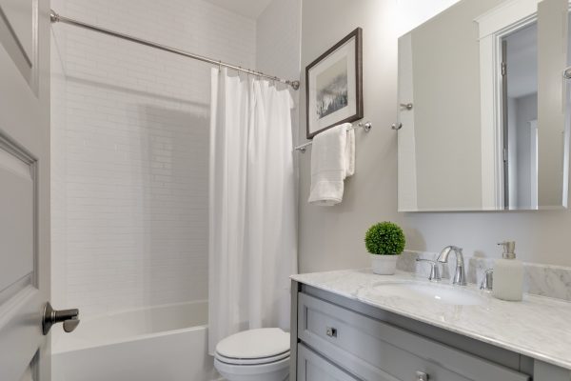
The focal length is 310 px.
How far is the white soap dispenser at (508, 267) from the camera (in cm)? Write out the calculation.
Edges: (508, 240), (508, 301)
Real span ≈ 17.2 cm
Span in pixels = 301 - 240 = 61 px
Distance from the camera = focal length × real span / span in pixels = 310 × 17.2 / 61 = 87.4 cm
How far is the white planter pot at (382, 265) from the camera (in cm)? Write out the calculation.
Edges: (370, 258), (398, 258)
Real span ≈ 11.4 cm
Span in pixels = 398 - 370 = 28 px
Distance from the camera = focal length × real span / span in pixels = 310 × 11.4 / 28 = 126.2 cm
